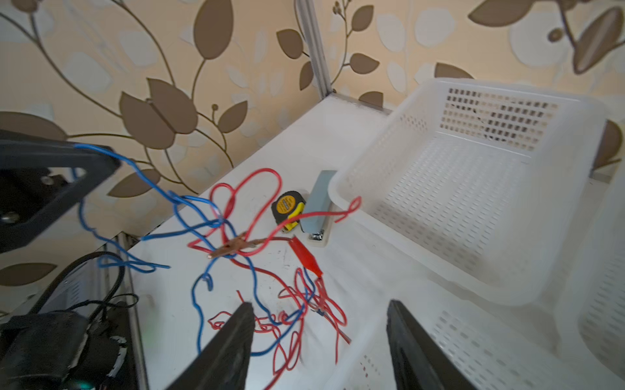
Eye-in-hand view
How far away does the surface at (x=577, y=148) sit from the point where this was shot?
28.5 centimetres.
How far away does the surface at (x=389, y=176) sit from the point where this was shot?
43.6 centimetres.
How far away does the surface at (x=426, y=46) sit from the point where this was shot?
45.6 centimetres.
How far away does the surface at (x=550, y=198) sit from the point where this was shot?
27.4 centimetres.
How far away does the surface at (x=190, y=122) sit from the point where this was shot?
57.0 centimetres.
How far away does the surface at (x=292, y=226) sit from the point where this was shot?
43.7 centimetres.
